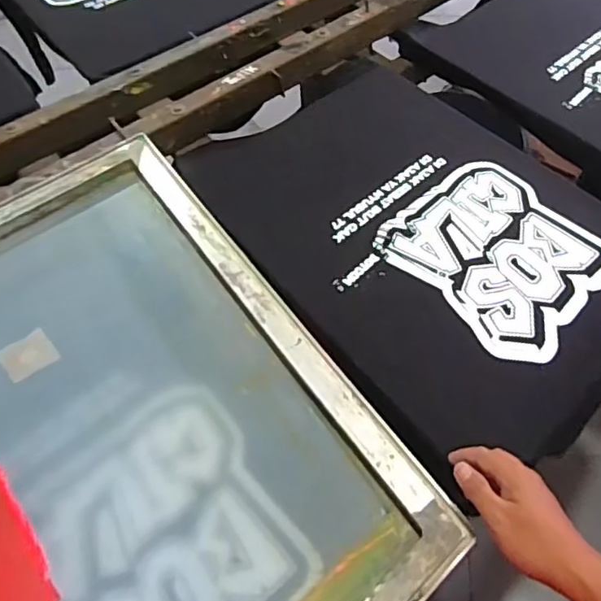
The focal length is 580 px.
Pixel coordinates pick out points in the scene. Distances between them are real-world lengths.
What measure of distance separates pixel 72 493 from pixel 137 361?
0.131 meters

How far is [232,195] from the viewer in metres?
0.799

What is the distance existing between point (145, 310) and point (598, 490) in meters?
1.187

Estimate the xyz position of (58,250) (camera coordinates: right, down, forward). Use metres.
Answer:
(-0.289, -0.075, 0.794)

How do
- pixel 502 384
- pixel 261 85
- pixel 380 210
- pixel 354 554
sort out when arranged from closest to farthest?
pixel 354 554
pixel 502 384
pixel 380 210
pixel 261 85

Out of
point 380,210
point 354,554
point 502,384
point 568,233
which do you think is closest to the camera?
point 354,554

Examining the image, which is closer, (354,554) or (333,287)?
(354,554)

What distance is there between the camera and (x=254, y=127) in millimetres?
1314

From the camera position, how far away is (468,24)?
1017 millimetres

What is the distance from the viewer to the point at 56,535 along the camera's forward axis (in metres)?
0.651

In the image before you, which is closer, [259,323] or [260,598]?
[260,598]

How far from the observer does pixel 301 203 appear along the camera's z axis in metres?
0.805

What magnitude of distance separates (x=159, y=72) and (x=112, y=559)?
2.324 feet

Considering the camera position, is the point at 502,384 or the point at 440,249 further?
the point at 440,249

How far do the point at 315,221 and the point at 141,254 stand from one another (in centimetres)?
21.8

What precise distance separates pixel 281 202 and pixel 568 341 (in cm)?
41.3

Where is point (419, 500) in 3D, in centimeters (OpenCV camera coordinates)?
(11.6, 17.6, 57.6)

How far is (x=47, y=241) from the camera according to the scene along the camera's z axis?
0.806 m

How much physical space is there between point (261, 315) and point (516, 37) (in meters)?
0.723

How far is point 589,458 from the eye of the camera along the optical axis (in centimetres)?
141.8

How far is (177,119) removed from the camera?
0.911 meters

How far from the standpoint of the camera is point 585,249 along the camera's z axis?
0.696m

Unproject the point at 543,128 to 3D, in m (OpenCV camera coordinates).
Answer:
(0.386, -0.272, 0.835)
